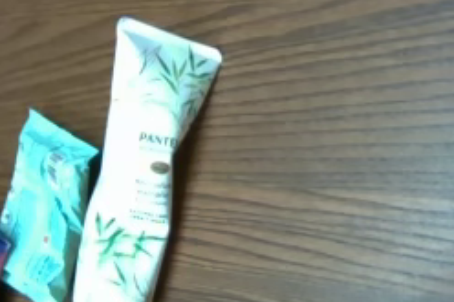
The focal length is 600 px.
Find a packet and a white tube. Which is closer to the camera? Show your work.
Packet: at (41, 218), depth: about 42.5 cm
White tube: at (163, 66), depth: about 36.6 cm
Depths: 36.6 < 42.5
Answer: white tube
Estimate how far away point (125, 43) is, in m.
0.357
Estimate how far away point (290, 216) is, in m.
0.370
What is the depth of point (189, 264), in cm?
39.8
